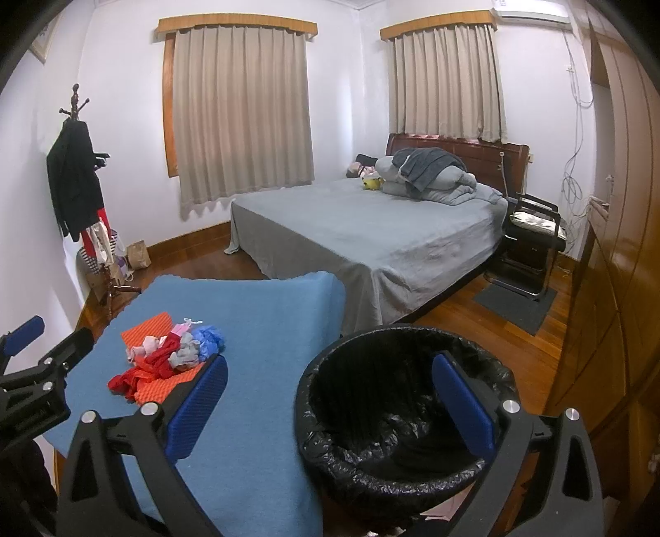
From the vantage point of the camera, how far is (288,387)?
1.239 feet

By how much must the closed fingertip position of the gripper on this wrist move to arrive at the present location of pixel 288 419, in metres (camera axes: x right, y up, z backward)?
(-0.062, -0.164, -0.196)

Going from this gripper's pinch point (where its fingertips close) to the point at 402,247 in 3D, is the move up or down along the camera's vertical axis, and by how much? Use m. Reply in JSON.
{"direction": "up", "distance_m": 0.174}

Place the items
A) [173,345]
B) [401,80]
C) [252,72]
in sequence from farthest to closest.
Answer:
[401,80], [252,72], [173,345]

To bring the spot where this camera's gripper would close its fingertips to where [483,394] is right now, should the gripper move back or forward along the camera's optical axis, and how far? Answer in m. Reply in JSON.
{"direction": "back", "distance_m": 0.052}

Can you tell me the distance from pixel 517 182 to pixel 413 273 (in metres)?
1.821

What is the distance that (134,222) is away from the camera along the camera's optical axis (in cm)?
194.6

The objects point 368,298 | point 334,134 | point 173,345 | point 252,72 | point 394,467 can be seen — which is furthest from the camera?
point 334,134

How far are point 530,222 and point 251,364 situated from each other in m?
1.757

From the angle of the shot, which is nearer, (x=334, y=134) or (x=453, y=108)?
(x=453, y=108)

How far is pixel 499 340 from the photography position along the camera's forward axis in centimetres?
107.3

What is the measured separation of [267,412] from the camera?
1.099ft

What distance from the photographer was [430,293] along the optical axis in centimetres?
119.2

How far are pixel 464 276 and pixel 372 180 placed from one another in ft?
3.893

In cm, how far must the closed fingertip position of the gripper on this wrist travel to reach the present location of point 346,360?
33.1

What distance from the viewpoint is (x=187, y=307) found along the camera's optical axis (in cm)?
58.1

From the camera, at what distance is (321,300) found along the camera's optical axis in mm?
601

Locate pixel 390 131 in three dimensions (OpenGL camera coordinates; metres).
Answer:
(0.762, 1.924, -2.803)

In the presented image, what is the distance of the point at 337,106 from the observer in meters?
2.778

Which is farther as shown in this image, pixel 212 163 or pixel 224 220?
pixel 224 220

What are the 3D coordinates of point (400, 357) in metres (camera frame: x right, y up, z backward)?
(0.137, -0.150, -0.470)

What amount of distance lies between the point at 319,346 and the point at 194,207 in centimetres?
247.4

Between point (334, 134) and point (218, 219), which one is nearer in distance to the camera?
point (218, 219)

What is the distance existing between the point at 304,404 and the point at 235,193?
261.5cm

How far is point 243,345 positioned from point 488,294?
5.044 feet

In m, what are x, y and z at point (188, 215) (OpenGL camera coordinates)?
(-1.497, 0.687, -2.301)

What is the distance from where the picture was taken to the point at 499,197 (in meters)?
1.865
